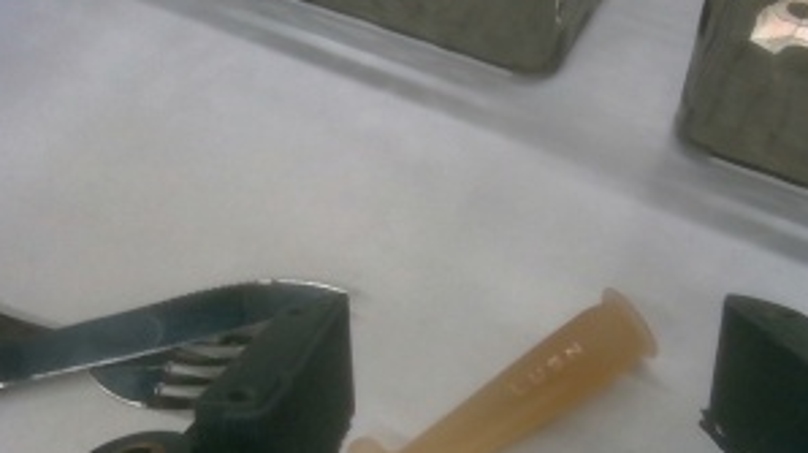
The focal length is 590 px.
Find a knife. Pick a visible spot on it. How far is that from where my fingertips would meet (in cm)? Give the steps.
Where the fingertips would meet: pixel (525, 325), depth ≈ 11.2 cm
Knife: pixel (123, 337), depth ≈ 16.8 cm
Forward = object depth − fingertip depth = 16.8 − 11.2 = 5.6 cm
Right of the fingertips ≈ -11.1 cm
Down from the fingertips ≈ 0.7 cm
Straight-line distance = √(forward² + right² + down²) = √(5.6² + (-11.1)² + 0.7²) = 12.5 cm
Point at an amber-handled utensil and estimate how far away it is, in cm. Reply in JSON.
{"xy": [600, 343], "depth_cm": 15.2}
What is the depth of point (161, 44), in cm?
22.8
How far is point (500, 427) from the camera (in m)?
0.144
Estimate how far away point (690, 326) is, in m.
0.159
